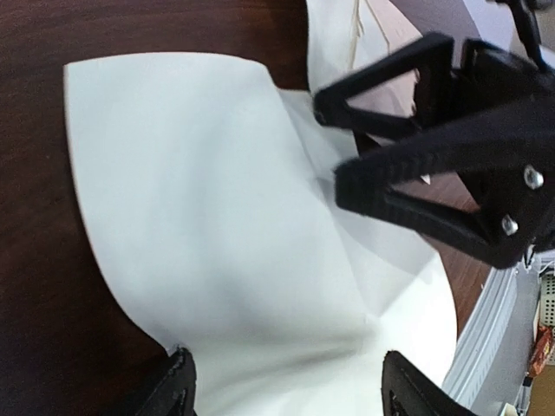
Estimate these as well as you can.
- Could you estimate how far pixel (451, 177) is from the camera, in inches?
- About 8.8 in from the camera.
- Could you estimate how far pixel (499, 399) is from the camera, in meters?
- About 0.337 m.
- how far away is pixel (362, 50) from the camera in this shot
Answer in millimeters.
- Close to 167 mm.
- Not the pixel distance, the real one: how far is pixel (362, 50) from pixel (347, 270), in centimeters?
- approx 14.0 cm
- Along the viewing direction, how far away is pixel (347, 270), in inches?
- Looks like 5.5 in.
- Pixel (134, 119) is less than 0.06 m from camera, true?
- Nope
